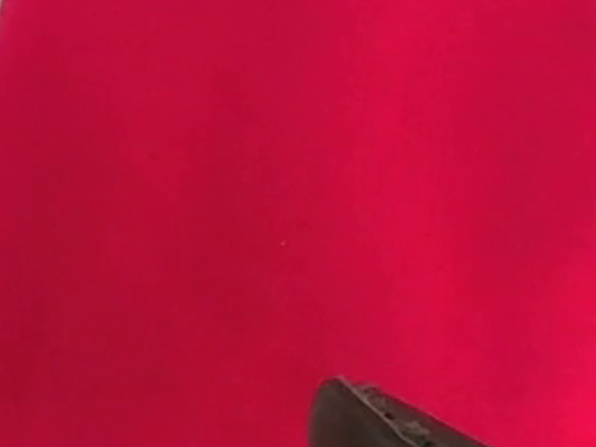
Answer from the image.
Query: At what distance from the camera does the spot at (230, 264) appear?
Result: about 0.205m
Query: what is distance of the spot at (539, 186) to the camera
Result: about 0.212m
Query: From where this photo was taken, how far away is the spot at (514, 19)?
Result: about 0.211m
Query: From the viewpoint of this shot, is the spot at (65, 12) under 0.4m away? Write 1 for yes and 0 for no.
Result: 1
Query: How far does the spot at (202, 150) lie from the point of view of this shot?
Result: about 0.204m
